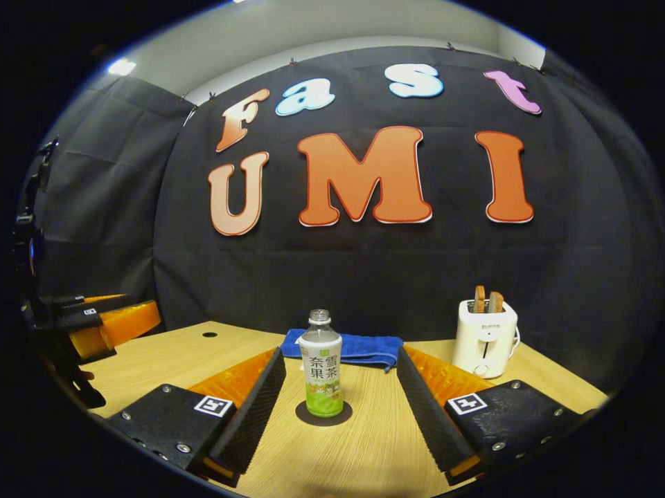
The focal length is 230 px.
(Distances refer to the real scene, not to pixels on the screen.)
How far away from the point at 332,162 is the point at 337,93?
1.068 feet

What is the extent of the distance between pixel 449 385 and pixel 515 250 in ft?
1.725

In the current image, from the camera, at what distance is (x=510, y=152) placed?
0.401 m

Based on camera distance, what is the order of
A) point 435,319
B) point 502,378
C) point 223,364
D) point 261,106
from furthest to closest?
point 261,106 > point 435,319 > point 223,364 > point 502,378

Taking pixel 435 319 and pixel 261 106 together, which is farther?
pixel 261 106

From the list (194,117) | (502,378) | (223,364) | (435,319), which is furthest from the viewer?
(194,117)

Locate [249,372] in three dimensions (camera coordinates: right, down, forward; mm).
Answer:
(-48, 79, 102)

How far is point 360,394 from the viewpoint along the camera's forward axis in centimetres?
31.2

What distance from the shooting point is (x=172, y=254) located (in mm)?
760

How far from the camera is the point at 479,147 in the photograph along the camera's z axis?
439 mm

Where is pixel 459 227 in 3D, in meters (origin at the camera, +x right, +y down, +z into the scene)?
(0.305, -0.062, 0.473)

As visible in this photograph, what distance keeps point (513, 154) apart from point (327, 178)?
53.3cm

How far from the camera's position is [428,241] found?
1.640 feet

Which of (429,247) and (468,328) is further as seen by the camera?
(429,247)

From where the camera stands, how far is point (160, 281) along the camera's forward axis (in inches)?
30.49

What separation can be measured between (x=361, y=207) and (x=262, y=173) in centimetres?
34.1

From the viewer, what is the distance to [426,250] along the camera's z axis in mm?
503

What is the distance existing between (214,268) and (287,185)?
0.406 m

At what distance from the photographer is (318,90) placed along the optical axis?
0.599 metres

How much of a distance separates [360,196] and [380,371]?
0.466 meters

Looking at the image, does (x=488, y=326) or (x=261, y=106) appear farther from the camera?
(x=261, y=106)

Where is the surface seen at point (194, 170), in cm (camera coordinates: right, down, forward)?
(-57.6, -37.6, 75.2)

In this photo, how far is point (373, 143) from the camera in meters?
0.531
